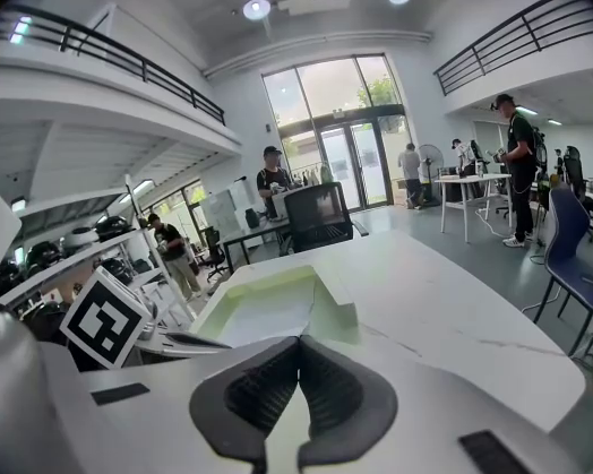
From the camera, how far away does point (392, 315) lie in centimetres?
27.6

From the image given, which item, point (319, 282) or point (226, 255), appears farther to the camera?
point (226, 255)

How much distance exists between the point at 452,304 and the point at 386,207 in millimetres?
5148

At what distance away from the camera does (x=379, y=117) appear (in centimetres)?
420.4

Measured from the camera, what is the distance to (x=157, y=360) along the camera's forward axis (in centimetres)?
12.6

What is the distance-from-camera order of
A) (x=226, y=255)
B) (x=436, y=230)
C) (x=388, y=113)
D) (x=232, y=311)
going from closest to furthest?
(x=232, y=311) → (x=226, y=255) → (x=436, y=230) → (x=388, y=113)

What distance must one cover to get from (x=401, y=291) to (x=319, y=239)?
111.7 cm

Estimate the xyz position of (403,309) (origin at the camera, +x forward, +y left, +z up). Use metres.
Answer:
(0.279, -0.205, -0.136)

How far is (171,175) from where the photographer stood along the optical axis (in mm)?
4651

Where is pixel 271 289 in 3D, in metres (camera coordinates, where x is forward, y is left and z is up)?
(0.460, 0.071, -0.144)

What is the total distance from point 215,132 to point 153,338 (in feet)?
13.983

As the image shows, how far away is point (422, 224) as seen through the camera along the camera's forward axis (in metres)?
2.758

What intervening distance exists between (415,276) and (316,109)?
17.809 ft

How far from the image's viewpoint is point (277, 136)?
173.63 inches

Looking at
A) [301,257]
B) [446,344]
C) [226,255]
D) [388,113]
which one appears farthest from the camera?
[388,113]

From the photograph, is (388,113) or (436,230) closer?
(436,230)

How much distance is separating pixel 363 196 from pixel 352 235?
3.992 metres

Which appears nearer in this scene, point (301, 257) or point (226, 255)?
point (301, 257)

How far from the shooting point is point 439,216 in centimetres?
288.5

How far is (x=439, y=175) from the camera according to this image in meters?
3.722

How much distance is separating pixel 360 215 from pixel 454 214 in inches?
90.73

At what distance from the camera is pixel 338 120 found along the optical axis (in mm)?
4342

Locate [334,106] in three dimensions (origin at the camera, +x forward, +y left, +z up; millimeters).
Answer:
(4241, -1053, 3711)
